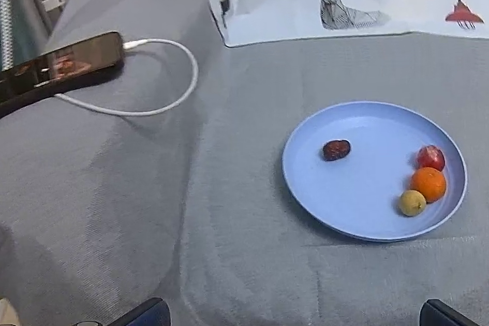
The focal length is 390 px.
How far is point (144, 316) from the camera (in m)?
0.12
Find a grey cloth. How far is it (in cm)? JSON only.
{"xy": [154, 201], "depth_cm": 32.3}
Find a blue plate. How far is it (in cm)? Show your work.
Pixel: (351, 195)
Edges: (281, 159), (467, 184)
Apparent size = sqrt((467 - 281)**2 + (184 - 159)**2) = 188 px
True size ~ 19.9 cm
Depth = focal length * true size / apparent size = 390 * 19.9 / 188 = 41.3 cm
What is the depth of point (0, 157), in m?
0.25
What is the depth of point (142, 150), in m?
0.32
